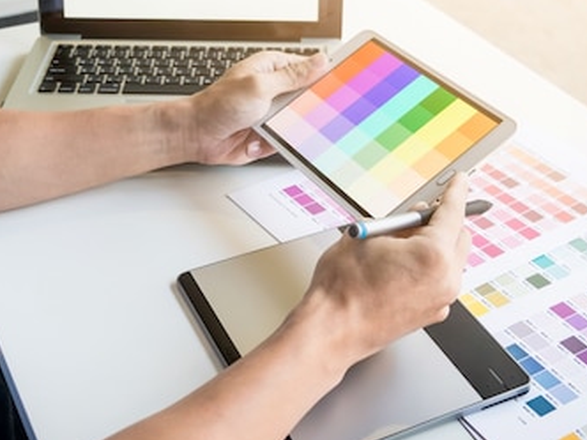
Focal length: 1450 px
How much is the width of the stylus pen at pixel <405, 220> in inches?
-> 0.5 in
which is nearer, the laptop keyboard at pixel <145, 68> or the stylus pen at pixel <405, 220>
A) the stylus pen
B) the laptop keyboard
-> A
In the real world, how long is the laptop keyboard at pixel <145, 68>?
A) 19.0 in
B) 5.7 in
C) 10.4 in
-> C
